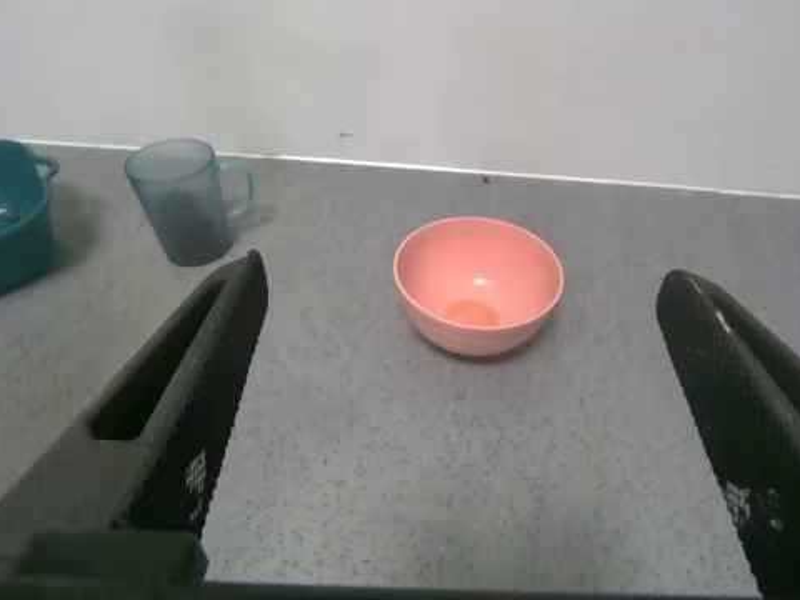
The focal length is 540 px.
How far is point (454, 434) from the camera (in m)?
0.433
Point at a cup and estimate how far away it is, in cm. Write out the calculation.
Pixel: (174, 169)
Opposite edges: (172, 140), (227, 251)
Span in the image = √((227 - 172)² + (251 - 140)²) = 124 px
True span ≈ 12.4 cm
Depth = focal length × true span / span in the image = 540 × 12.4 / 124 = 54.0 cm
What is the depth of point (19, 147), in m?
0.590
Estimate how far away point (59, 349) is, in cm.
49.3
